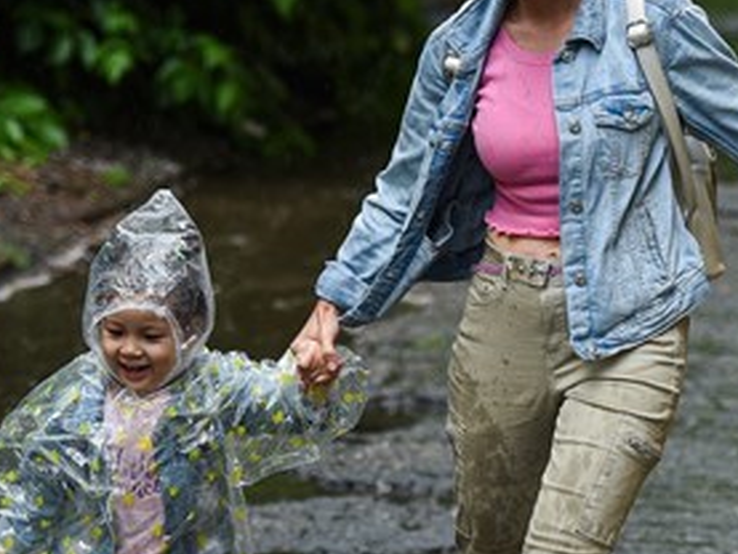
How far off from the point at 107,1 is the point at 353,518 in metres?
9.20

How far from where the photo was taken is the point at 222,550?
10.2 m

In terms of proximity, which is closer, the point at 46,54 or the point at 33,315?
the point at 33,315

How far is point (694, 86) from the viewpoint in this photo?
33.0ft

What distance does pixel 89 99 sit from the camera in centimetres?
2421

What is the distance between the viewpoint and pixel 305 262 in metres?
20.1

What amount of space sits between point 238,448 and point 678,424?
20.7 feet

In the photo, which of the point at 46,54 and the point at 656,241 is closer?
the point at 656,241

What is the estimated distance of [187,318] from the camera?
33.2 feet

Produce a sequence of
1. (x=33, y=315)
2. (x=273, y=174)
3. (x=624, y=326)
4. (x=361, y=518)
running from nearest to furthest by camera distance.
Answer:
(x=624, y=326) → (x=361, y=518) → (x=33, y=315) → (x=273, y=174)

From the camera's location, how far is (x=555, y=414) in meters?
10.2

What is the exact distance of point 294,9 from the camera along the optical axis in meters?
24.3

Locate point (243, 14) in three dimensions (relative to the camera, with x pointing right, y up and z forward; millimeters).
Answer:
(-516, 1082, 24345)

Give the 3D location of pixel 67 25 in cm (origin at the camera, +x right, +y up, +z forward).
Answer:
(-120, 100, 2349)

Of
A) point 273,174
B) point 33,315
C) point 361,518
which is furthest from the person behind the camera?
point 273,174

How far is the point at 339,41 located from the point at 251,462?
14.9m

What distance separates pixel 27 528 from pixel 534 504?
0.89m

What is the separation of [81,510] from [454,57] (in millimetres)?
1009

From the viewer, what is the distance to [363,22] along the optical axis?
83.1ft

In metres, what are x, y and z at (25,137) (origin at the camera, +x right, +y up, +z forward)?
(-1.35, 0.55, 23.09)

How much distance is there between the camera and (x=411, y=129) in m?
10.4

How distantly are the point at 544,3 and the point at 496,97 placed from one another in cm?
18

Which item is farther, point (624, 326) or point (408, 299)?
point (408, 299)
